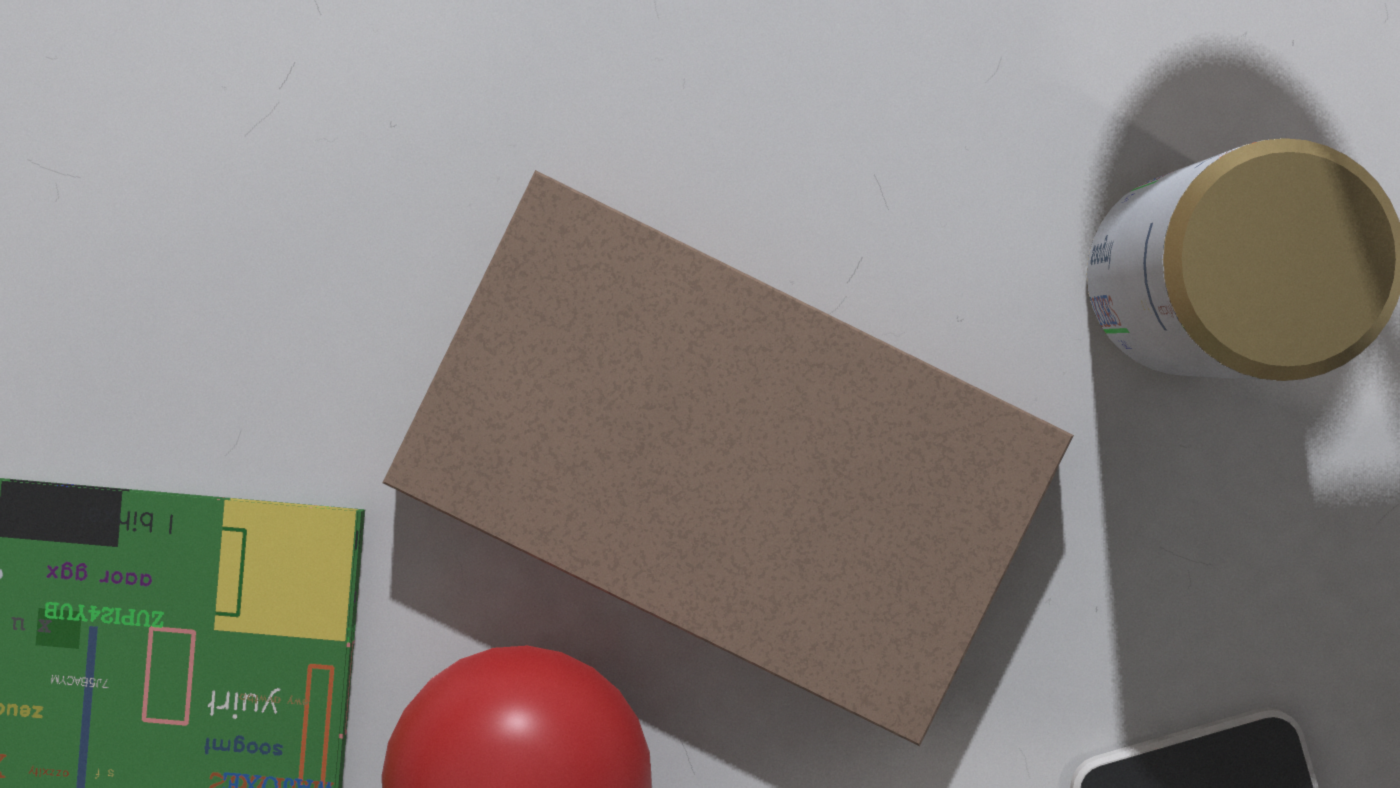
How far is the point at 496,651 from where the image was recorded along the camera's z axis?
65.6 cm

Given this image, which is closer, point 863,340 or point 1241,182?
point 1241,182

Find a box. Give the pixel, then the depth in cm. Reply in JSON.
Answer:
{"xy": [727, 458], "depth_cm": 66.4}

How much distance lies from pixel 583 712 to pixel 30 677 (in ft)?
0.62

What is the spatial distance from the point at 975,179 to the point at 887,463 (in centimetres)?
10.2

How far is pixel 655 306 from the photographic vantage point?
663 millimetres

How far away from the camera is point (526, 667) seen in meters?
0.64

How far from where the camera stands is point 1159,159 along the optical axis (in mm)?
696

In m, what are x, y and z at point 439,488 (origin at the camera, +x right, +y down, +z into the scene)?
(-0.082, 0.030, 0.665)

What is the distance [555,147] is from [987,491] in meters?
0.18

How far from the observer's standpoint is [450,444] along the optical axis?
0.66 m

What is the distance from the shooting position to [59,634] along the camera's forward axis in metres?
0.69

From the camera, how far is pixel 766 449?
66.4 centimetres

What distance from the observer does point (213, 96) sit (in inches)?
27.35

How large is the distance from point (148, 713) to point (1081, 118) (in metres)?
0.36

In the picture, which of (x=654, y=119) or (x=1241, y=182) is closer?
(x=1241, y=182)

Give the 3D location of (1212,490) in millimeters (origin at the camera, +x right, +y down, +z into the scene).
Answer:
(168, 32, 698)
